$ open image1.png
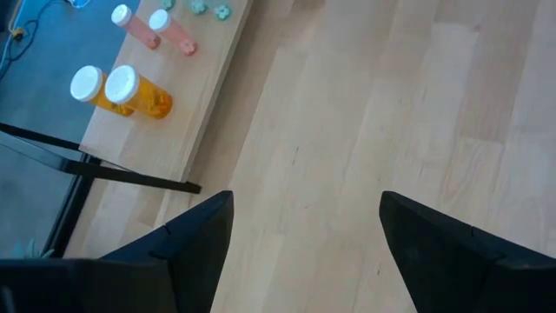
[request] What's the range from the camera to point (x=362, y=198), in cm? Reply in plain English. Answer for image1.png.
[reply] 31.1 cm, roughly.
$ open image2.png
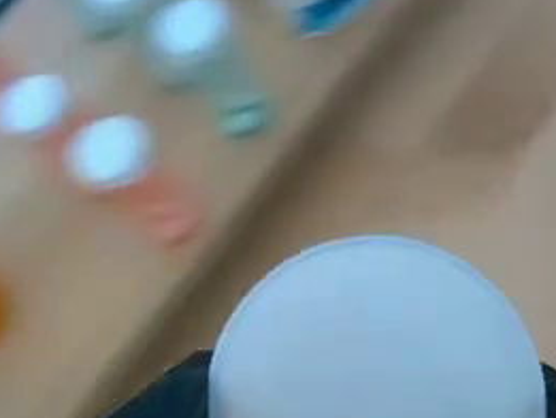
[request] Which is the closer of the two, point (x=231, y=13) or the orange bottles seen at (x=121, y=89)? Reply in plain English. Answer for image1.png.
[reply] The orange bottles seen at (x=121, y=89), I think.
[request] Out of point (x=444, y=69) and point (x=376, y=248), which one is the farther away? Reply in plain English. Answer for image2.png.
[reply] That's point (x=444, y=69).
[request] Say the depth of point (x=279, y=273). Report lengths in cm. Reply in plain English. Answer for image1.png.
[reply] Estimated at 32.3 cm.
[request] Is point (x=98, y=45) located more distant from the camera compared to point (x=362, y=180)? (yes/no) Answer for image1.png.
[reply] Yes.
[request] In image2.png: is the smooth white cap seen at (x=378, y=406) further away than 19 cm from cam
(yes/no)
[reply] No.
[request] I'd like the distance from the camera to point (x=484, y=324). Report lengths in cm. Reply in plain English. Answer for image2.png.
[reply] Estimated at 8.9 cm.
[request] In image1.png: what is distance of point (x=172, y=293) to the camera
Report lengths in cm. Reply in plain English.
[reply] Looks like 6.2 cm.
